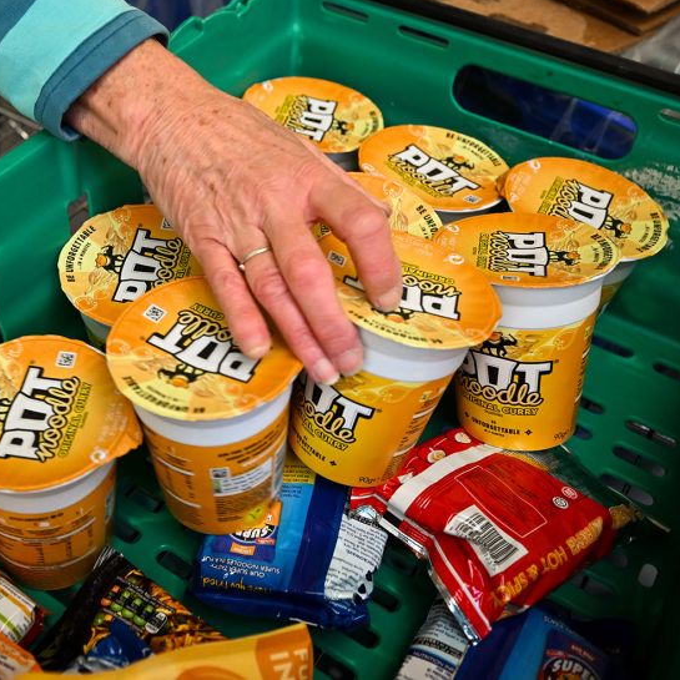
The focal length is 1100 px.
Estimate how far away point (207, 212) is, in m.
0.540
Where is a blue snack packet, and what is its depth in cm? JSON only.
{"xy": [295, 558], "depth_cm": 55.4}
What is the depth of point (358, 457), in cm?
55.9
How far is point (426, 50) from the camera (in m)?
0.721
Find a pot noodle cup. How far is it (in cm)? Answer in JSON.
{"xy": [392, 363], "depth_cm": 52.1}
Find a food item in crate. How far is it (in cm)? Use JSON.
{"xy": [495, 520], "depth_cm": 55.0}
